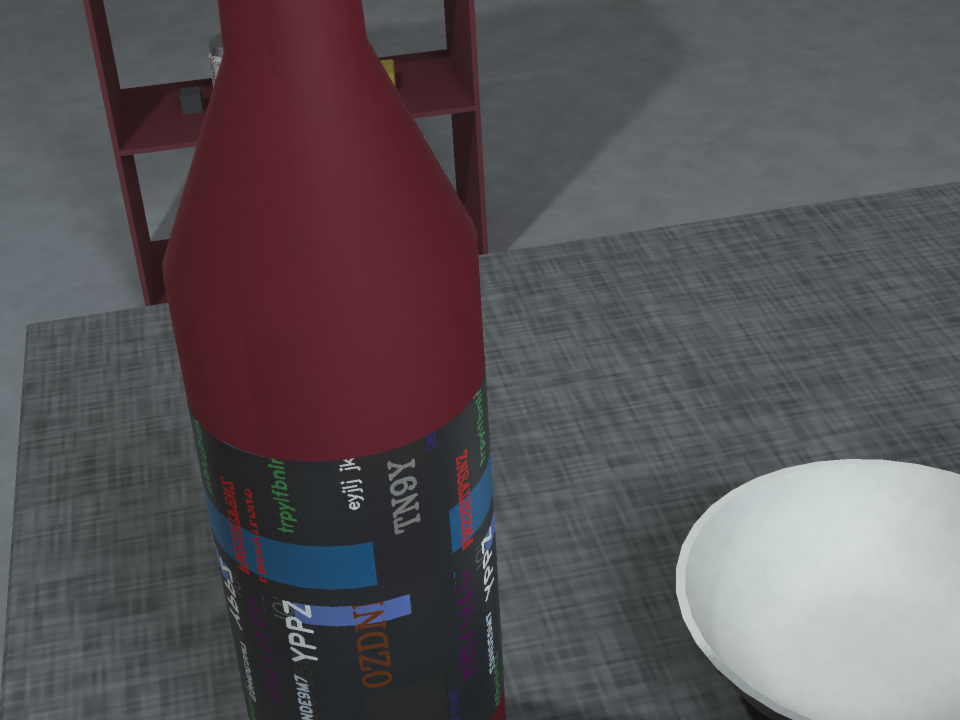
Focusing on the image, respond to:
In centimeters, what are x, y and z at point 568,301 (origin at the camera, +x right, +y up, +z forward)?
(4.1, 2.7, 69.0)

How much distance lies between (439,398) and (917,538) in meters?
0.239

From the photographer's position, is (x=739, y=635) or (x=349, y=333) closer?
(x=349, y=333)

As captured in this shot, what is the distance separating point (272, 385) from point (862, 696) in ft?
0.782

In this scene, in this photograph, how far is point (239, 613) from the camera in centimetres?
39.2

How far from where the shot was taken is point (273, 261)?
1.063 ft

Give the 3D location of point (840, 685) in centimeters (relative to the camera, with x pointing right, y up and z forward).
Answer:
(11.6, -10.4, 47.5)

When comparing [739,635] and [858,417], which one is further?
[858,417]

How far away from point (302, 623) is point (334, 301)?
3.75 inches

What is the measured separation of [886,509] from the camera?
52.2cm

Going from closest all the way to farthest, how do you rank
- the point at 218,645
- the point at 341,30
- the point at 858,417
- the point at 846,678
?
the point at 341,30 → the point at 846,678 → the point at 218,645 → the point at 858,417

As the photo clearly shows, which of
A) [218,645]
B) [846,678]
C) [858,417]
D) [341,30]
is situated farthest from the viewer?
[858,417]

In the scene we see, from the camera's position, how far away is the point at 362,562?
1.192 feet

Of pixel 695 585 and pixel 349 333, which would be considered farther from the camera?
pixel 695 585

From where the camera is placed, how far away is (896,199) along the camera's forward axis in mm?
758

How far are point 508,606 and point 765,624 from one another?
0.291 ft

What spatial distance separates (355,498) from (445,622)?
5.3cm

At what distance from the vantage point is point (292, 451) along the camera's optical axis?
1.132 ft

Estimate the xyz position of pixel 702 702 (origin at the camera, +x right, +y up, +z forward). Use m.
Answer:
(0.072, -0.110, 0.477)

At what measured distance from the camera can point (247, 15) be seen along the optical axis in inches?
12.27

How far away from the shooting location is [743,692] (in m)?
0.436

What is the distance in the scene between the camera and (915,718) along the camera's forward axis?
1.515 feet
